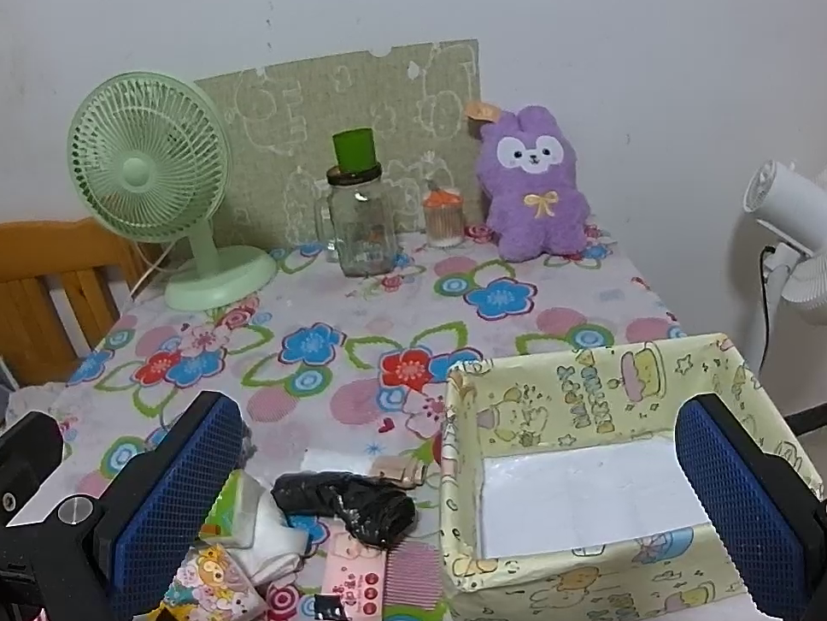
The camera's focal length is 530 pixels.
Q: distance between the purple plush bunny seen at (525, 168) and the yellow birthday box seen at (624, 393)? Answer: 395 mm
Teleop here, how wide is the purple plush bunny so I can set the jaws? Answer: Maybe 121 mm.
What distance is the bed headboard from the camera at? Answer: I'd say 750 mm.
